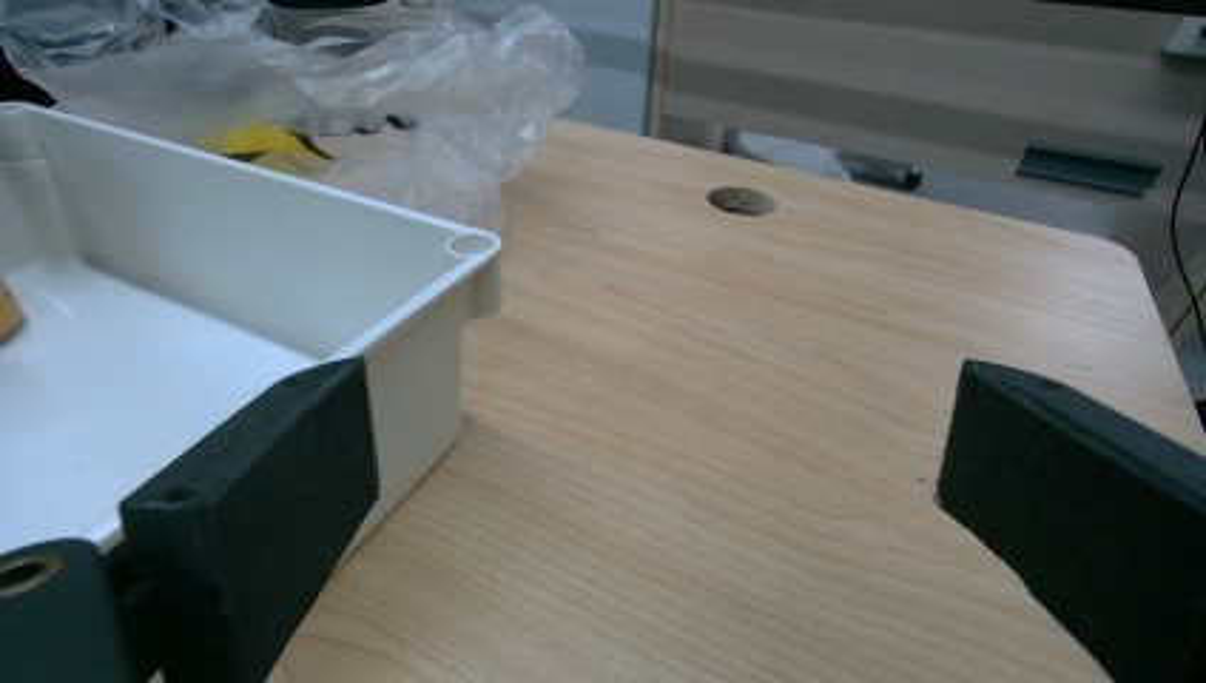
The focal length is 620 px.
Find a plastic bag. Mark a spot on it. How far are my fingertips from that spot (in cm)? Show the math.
Where the fingertips would meet: pixel (650, 376), depth ≈ 11.2 cm
Plastic bag: pixel (391, 101), depth ≈ 28.2 cm
Ahead = object depth - fingertip depth = 28.2 - 11.2 = 17.0 cm
Right of the fingertips ≈ -10.5 cm
Down from the fingertips ≈ -11.6 cm
Distance = sqrt(ahead^2 + right^2 + down^2) = sqrt(17.0^2 + (-10.5)^2 + (-11.6)^2) = 23.1 cm
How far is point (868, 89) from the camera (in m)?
1.283
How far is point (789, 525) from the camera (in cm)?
22.3
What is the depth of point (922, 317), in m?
0.335
